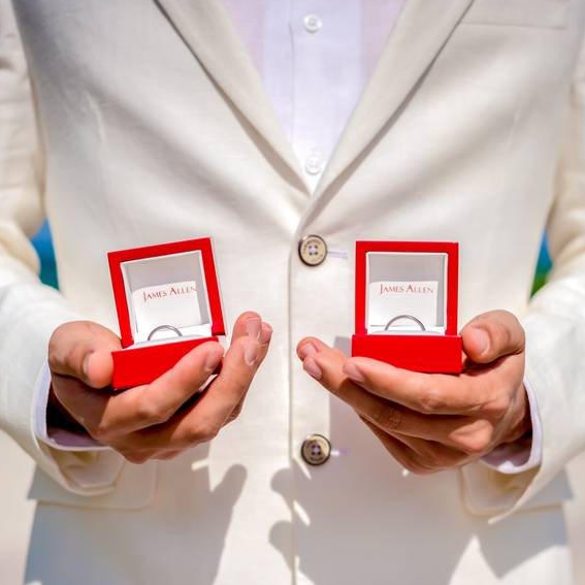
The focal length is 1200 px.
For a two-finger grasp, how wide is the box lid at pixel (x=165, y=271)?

5.7 centimeters

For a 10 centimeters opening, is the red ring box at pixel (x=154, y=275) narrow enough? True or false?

True

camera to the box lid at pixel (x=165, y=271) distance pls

67.6 centimeters

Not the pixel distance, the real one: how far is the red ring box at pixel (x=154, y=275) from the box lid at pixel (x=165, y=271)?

0.7 centimeters

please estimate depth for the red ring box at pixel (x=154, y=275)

67.7 centimeters

